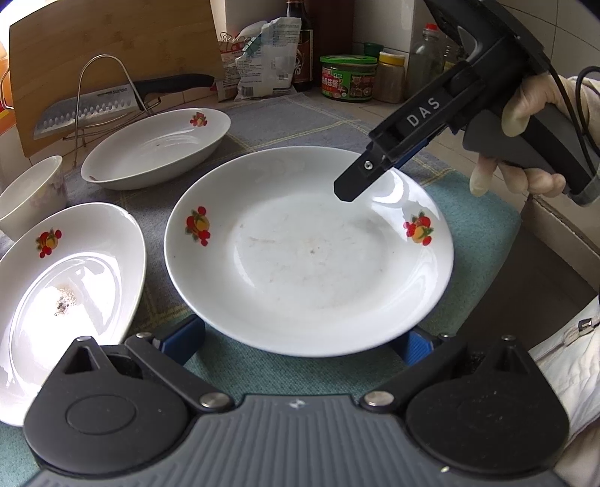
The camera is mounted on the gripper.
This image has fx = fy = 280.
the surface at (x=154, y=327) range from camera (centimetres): 14.5
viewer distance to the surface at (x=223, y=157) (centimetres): 28.1
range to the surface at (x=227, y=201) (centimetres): 20.4
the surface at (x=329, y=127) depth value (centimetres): 33.8
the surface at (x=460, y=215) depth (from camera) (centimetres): 22.0
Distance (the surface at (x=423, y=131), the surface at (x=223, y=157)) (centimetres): 21.9
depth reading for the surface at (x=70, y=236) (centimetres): 17.6
